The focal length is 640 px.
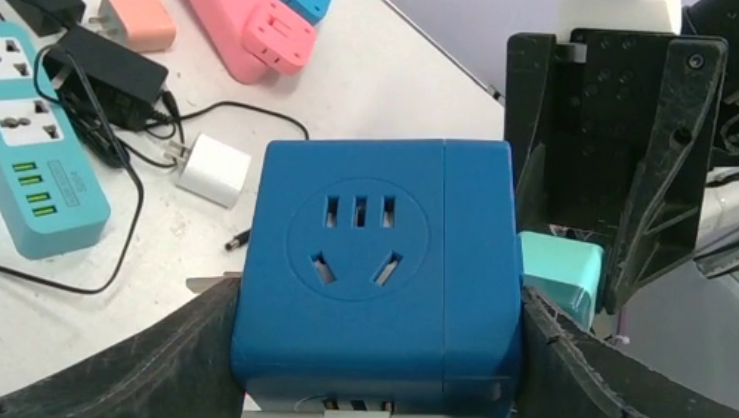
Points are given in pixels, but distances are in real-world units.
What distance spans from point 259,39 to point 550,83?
300 mm

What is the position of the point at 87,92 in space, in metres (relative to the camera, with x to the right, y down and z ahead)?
(-0.188, -0.078, 0.438)

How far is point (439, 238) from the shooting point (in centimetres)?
13.4

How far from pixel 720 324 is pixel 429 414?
81.2 cm

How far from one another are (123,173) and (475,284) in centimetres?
38.1

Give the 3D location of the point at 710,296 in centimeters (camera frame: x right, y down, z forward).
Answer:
(45.5, 11.6, 82.4)

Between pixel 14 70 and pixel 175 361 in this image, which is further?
pixel 14 70

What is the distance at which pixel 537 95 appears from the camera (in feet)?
0.969

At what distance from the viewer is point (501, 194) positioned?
0.139m

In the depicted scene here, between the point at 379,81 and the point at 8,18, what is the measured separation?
341 mm

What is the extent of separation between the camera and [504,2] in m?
0.784

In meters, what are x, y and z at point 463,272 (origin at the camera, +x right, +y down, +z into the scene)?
(0.019, 0.013, 0.130)

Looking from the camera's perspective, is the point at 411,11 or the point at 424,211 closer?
the point at 424,211

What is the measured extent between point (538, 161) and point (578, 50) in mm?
58

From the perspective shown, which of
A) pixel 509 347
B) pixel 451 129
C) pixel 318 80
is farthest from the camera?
pixel 451 129

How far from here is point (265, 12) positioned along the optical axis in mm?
553

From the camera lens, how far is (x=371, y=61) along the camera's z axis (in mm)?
693

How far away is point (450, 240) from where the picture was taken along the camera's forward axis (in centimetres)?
13.4

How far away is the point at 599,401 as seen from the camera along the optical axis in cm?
7.9

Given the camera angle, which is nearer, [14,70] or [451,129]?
[14,70]

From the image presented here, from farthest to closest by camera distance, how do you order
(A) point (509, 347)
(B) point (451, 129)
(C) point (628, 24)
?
(B) point (451, 129), (C) point (628, 24), (A) point (509, 347)

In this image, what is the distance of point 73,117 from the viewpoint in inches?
17.20

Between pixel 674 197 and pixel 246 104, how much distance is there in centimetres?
37.4
